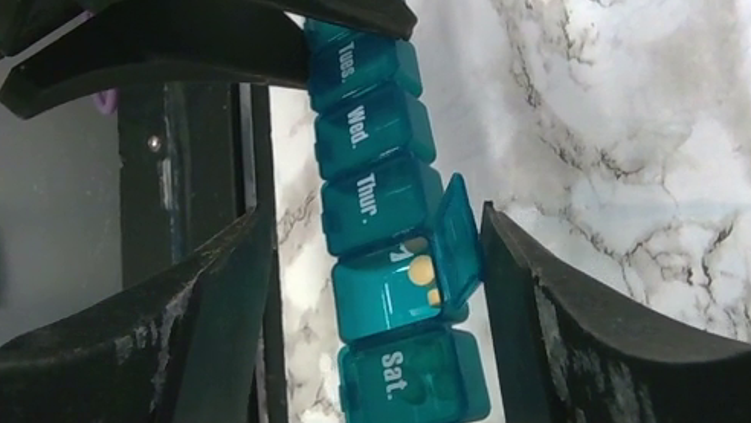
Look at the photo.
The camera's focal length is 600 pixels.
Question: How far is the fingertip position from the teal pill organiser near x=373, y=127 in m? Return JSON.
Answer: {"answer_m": 0.066}

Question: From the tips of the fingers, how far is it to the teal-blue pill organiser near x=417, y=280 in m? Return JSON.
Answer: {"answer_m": 0.039}

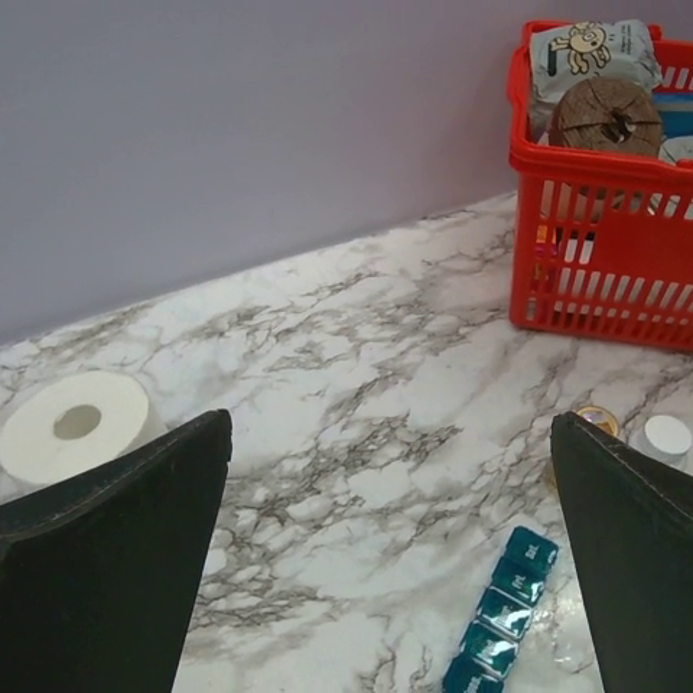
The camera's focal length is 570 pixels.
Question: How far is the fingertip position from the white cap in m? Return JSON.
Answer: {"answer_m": 0.383}

